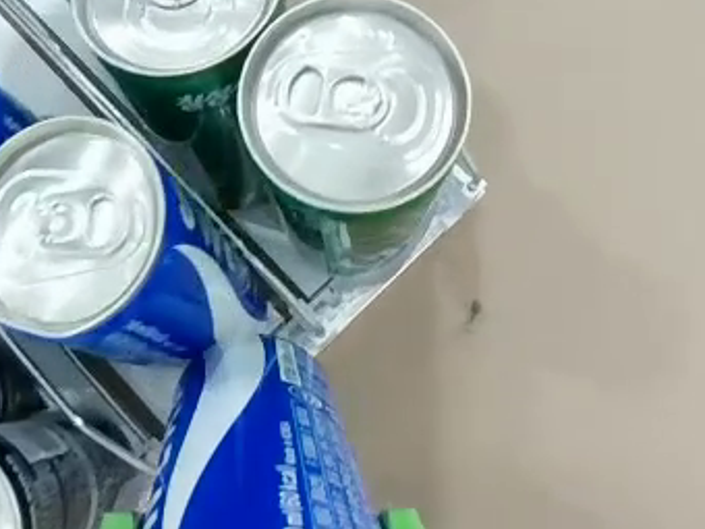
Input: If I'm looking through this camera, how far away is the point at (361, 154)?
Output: 16.4 centimeters
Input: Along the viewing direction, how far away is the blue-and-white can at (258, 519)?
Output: 10.9 centimeters
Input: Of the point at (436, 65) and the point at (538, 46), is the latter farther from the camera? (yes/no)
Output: Yes
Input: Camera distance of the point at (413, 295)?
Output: 30.2 centimeters
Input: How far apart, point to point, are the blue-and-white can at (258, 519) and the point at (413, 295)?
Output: 19.9 centimeters
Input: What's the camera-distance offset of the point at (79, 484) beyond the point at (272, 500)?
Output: 9.7 centimeters
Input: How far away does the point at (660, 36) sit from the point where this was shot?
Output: 32.0 centimeters
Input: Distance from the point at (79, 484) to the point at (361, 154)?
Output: 13.4 centimeters
